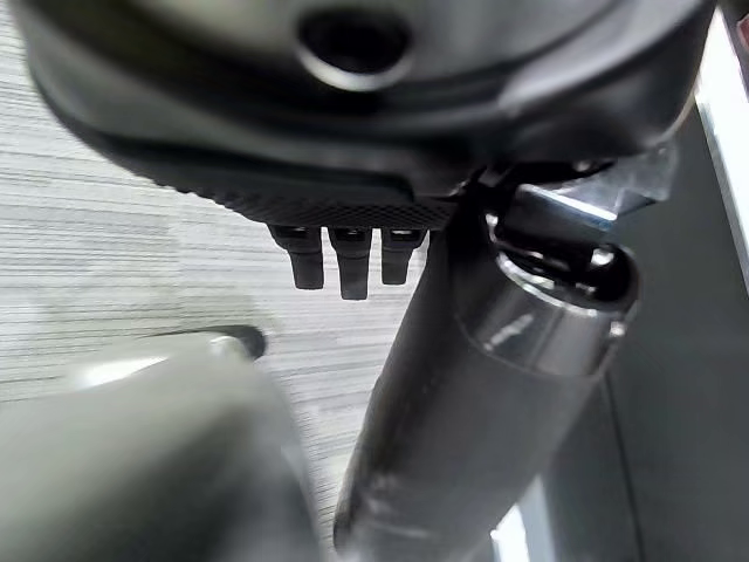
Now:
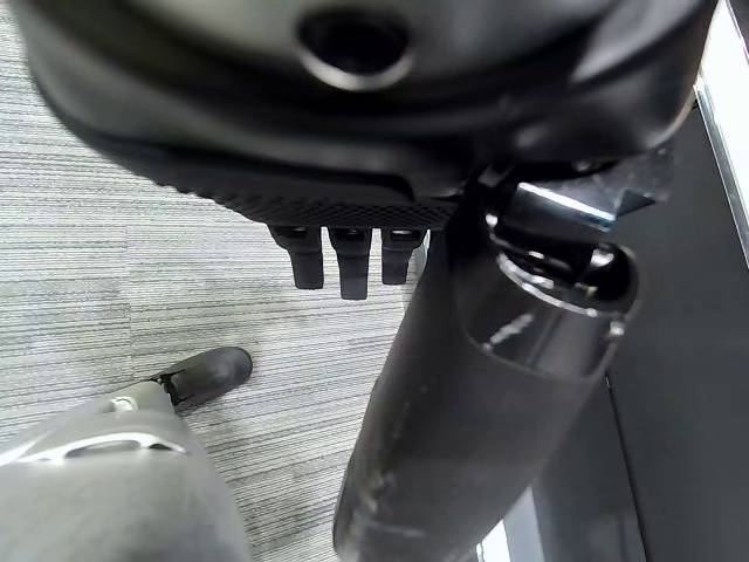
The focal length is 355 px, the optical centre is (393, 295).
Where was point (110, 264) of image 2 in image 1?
[156, 201]
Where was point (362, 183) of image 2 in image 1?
on the gripper
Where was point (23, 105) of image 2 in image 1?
hidden
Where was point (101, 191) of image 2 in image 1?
hidden
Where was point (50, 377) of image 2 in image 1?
[97, 300]
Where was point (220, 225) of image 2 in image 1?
hidden
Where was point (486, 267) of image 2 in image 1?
on the gripper
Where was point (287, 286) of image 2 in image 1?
hidden
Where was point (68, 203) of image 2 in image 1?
hidden
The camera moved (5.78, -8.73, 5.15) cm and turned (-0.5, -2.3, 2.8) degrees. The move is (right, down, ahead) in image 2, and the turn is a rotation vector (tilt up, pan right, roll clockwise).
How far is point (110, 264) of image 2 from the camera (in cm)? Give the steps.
Same point in image 1: (156, 201)
Lens distortion: small
Without the rotation = (156, 201) rotated by (0.5, 2.3, -2.8) degrees = (171, 211)
Disparity in x = 171 - 110 = 61 px
Pixels from centre = 171 - 393 = -222 px
Depth = (focal length · move right - pixels from centre · move ahead) / disparity = (355 · 5.78 - (-222) · 5.15) / 61 = (2051.9 - (-1143.3)) / 61 = 3195.2 / 61 = 52.4 cm
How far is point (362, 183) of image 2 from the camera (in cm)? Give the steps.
Same point in image 1: it moves with the camera, so can't triangulate
Depth ≈ 6.0 cm
